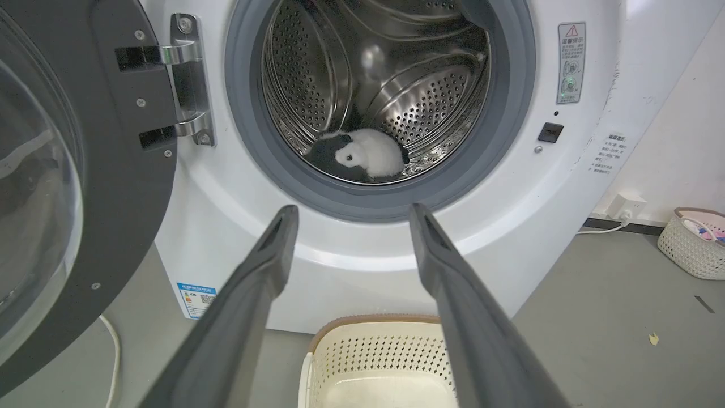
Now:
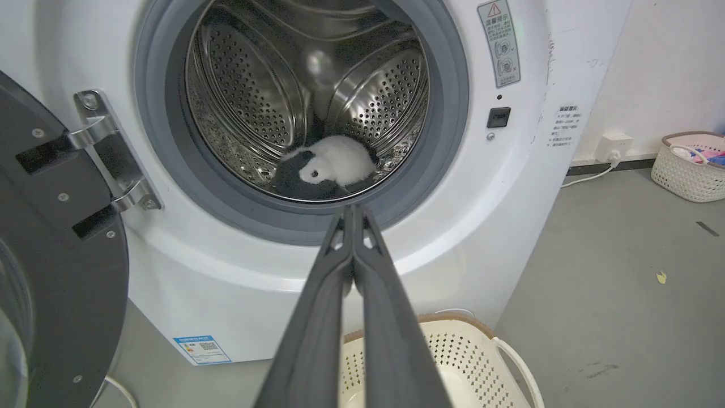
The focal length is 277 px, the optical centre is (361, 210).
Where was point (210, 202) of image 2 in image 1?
[261, 152]
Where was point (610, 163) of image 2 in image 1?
[621, 222]
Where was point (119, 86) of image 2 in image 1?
[215, 19]
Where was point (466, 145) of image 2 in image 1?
[514, 152]
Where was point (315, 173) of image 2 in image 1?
[349, 157]
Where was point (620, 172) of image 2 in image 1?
[627, 233]
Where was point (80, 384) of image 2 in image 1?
[96, 291]
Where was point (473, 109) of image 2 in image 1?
[529, 119]
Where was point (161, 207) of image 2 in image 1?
[213, 145]
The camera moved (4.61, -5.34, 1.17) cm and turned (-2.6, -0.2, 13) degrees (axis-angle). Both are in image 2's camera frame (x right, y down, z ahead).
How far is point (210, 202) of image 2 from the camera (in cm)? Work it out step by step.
In image 1: (261, 152)
Lens distortion: small
Without the rotation = (261, 152) rotated by (2.6, 0.2, -13) degrees = (249, 163)
Parallax in x = 249 - 210 = 39 px
Pixels from centre = 249 - 361 = -112 px
Depth = (focal length * move right - pixels from centre * move ahead) / parallax = (277 * 4.61 - (-112) * 1.17) / 39 = (1276.97 - (-131.04)) / 39 = 1408.01 / 39 = 36.1 cm
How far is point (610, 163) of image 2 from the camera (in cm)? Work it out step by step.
In image 1: (621, 222)
Lens distortion: too large to triangulate
Estimated depth ~ 100.5 cm
